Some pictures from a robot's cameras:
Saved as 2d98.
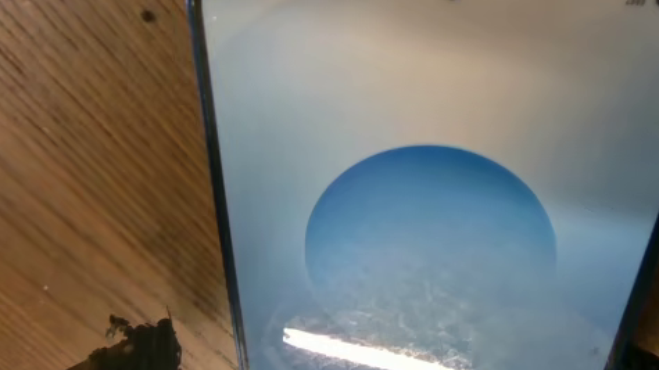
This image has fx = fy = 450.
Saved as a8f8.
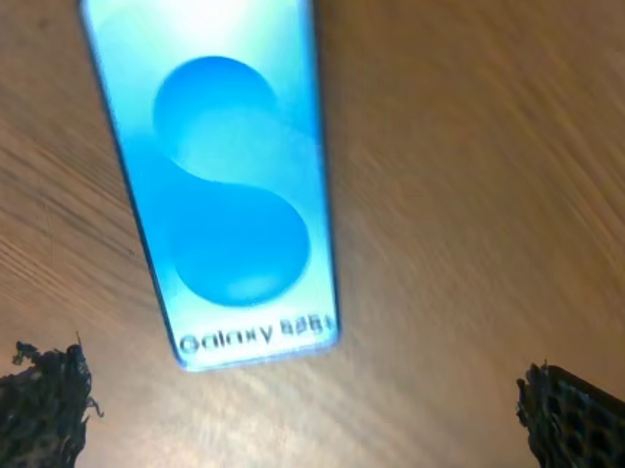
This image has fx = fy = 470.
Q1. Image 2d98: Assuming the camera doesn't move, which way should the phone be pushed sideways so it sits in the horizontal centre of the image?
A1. left

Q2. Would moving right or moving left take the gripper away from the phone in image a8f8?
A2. right

